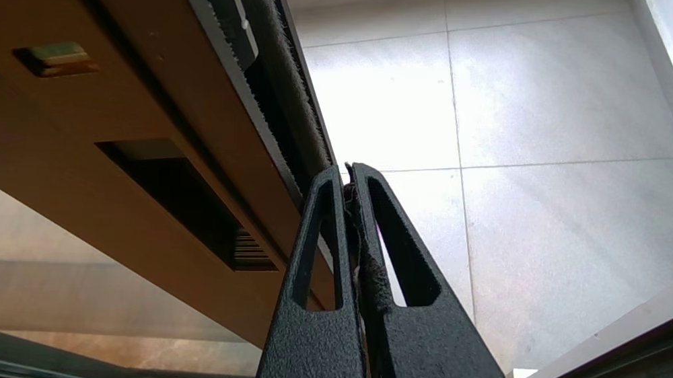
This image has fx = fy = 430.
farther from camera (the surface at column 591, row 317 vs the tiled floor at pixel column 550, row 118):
the tiled floor at pixel column 550, row 118
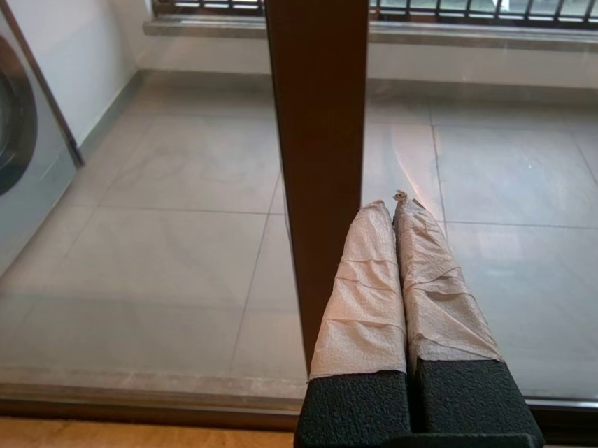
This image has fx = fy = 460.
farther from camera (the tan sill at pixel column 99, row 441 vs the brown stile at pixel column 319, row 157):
the tan sill
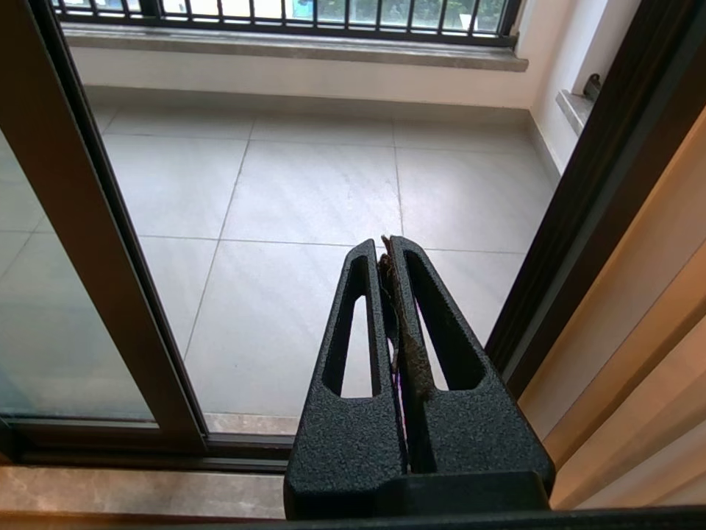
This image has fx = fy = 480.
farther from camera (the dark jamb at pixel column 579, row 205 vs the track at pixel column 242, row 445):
the track
